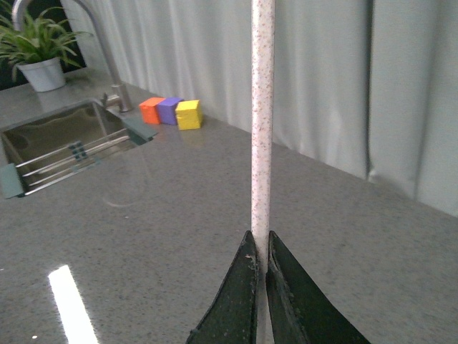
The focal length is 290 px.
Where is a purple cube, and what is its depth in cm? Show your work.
Position in the image: (166, 107)
Endpoints: (164, 123), (171, 98)
Size in pixels = √((171 − 164)² + (123 − 98)²) = 26 px
Actual size ≈ 8.2 cm
Depth = focal length × actual size / size in pixels = 290 × 8.2 / 26 = 91.5 cm
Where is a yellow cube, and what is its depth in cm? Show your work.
Position in the image: (188, 111)
Endpoints: (187, 101), (190, 128)
Size in pixels = √((190 − 187)² + (128 − 101)²) = 27 px
Actual size ≈ 8.0 cm
Depth = focal length × actual size / size in pixels = 290 × 8.0 / 27 = 85.9 cm
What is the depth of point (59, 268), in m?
0.455
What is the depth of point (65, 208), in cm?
59.0
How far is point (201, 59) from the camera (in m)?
0.789
